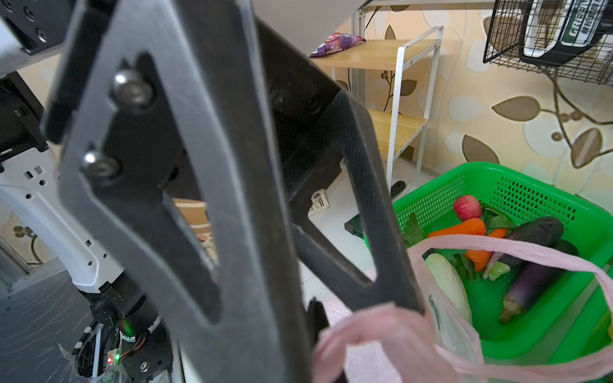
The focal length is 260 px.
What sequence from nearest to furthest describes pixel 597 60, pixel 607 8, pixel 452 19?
1. pixel 607 8
2. pixel 597 60
3. pixel 452 19

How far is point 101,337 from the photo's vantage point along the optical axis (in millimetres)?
470

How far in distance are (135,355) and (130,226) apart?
0.517 meters

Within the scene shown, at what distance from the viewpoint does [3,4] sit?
0.135 meters

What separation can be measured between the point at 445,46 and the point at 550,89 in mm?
229

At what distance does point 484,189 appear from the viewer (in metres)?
0.587

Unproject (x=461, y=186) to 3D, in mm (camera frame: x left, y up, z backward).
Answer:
(-352, 13, -587)

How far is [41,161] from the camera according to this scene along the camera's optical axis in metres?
0.306

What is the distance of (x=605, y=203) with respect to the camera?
470 mm

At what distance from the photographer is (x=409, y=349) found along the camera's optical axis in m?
0.079

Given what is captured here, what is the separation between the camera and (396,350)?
82 millimetres

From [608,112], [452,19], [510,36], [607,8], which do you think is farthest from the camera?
[452,19]

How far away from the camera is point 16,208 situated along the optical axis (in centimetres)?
30.5

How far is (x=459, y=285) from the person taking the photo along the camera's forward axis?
0.424 meters

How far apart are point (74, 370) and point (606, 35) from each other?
87.4cm

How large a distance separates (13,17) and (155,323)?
1.541 feet

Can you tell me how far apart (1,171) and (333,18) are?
15.22 inches

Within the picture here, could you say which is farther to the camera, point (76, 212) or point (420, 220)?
point (420, 220)

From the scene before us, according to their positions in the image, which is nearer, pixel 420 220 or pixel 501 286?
pixel 501 286

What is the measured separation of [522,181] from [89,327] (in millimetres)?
874

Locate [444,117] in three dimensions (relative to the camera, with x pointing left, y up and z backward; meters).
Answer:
(-0.364, 0.183, -0.666)

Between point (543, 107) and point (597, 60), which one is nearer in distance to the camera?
point (597, 60)

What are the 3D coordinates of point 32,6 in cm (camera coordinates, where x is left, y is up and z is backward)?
(14.4, 9.1, -13.0)
